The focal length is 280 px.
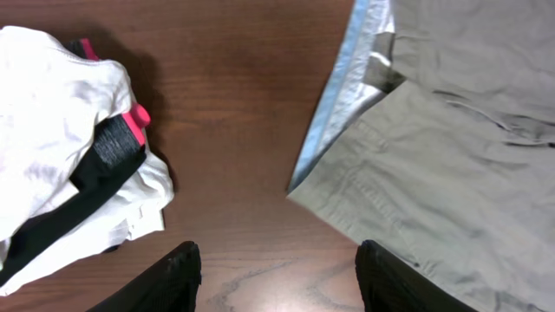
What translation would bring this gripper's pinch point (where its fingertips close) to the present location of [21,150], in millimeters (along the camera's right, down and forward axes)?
(-203, -38, 125)

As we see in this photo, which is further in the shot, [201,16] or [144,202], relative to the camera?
[201,16]

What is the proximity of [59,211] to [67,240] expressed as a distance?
37 millimetres

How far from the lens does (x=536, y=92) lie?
38.2 cm

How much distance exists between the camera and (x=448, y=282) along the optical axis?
346 millimetres

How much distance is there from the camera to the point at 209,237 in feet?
1.125

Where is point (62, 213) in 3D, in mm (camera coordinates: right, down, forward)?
(-203, 53, 260)

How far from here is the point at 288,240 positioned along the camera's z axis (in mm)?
346

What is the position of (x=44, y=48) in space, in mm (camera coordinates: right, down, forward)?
(-214, -98, 254)

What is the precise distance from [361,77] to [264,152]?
0.164 m

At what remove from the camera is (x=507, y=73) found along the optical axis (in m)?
0.385

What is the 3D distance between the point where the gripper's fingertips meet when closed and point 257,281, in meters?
0.271

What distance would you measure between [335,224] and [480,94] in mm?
266

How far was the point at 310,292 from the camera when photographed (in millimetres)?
339

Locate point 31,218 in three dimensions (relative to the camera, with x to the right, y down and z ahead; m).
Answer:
(-0.220, 0.055, 0.247)

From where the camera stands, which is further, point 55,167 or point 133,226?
point 133,226

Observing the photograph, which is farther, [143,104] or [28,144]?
[143,104]

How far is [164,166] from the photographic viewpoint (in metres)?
0.338

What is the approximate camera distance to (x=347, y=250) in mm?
347

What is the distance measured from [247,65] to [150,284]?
0.345 m

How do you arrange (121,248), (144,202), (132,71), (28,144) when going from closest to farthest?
(28,144)
(144,202)
(121,248)
(132,71)

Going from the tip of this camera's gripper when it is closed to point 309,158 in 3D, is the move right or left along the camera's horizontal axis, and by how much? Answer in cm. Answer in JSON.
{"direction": "right", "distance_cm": 3.9}

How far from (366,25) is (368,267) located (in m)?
0.382

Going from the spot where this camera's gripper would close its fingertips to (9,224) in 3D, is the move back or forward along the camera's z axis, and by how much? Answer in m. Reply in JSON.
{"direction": "forward", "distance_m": 0.118}

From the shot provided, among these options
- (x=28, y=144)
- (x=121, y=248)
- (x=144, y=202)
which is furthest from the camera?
(x=121, y=248)

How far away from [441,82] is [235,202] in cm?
31.8

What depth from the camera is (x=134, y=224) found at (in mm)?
327
